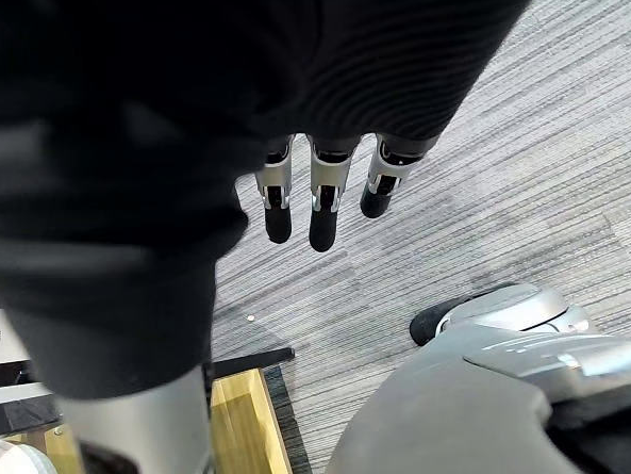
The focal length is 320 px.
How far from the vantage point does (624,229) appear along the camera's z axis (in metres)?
0.47

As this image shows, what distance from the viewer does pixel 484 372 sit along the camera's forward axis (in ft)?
0.34

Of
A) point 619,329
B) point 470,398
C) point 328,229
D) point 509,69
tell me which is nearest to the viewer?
point 470,398

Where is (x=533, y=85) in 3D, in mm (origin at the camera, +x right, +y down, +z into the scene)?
(350, -242, 548)

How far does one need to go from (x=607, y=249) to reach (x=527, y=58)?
1.080 feet

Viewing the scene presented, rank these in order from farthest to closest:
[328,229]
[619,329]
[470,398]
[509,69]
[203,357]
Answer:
[509,69] > [619,329] > [328,229] > [470,398] > [203,357]

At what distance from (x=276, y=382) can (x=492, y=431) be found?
635mm

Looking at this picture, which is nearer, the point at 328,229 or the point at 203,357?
the point at 203,357

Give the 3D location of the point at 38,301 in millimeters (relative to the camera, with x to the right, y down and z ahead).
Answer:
(-37, 9, 41)

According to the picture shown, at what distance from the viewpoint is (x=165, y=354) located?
0.05 m

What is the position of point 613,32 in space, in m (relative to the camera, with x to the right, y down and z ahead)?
(0.451, -0.309, 0.514)

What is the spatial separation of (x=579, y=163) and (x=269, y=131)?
0.60m

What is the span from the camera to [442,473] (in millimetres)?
66

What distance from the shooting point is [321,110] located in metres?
0.07

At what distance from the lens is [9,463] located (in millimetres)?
220

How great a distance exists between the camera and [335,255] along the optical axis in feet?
2.10

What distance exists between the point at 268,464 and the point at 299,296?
0.972 feet

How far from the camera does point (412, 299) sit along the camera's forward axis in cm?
56.5

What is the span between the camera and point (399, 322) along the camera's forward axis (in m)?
0.57

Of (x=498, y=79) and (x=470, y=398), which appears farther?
(x=498, y=79)

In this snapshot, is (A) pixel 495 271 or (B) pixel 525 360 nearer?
(B) pixel 525 360

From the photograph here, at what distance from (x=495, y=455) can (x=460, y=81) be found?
0.256 ft

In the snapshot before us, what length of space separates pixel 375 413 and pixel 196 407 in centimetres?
9.6
